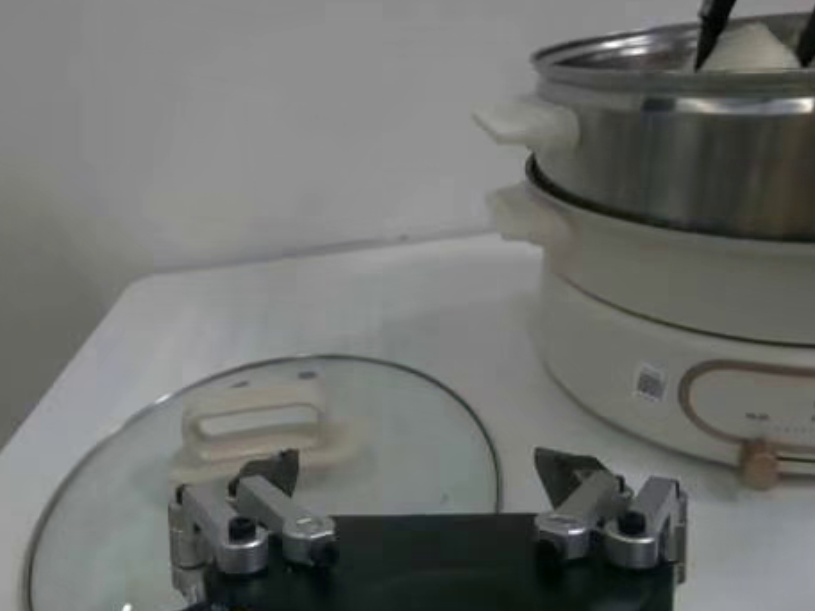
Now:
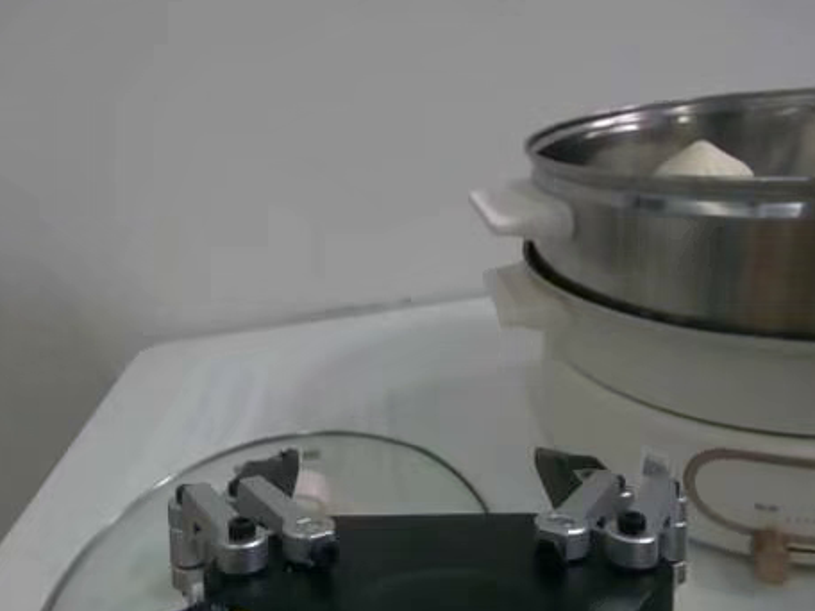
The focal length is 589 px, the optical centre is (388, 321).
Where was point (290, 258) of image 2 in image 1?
[287, 189]
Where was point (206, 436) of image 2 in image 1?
[203, 360]
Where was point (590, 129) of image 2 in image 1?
[599, 50]
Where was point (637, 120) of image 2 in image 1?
[647, 43]
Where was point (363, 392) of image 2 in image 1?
[360, 320]
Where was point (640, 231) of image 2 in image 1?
[648, 134]
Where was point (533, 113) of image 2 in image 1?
[538, 41]
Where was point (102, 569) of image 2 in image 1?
[102, 479]
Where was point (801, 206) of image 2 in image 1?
[813, 101]
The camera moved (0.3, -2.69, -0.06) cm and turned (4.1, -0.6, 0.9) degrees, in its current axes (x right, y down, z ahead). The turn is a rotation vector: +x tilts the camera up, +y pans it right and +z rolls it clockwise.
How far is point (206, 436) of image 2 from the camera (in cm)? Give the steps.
Match in image 1: (203, 360)
Lens distortion: small
Corrected for the turn = (203, 360) rotated by (-4.1, 0.6, -0.9) degrees = (209, 405)
Parallax in y = 405 - 436 = -31 px
Pixels from centre = 405 - 321 = 84 px
Depth = (focal length * move down - pixels from centre * move ahead) / parallax = (589 * (-2.69) - 84 * (-0.06)) / (-31) = (-1584.41 - (-5.04)) / (-31) = -1579.37 / (-31) = 50.9 cm
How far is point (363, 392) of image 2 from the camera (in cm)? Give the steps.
Match in image 1: (360, 320)
Lens distortion: small
Corrected for the turn = (360, 320) rotated by (-4.1, 0.6, -0.9) degrees = (366, 363)
Parallax in y = 363 - 392 = -29 px
Pixels from centre = 363 - 321 = 42 px
Depth = (focal length * move down - pixels from centre * move ahead) / parallax = (589 * (-2.69) - 42 * (-0.06)) / (-29) = (-1584.41 - (-2.52)) / (-29) = -1581.89 / (-29) = 54.5 cm
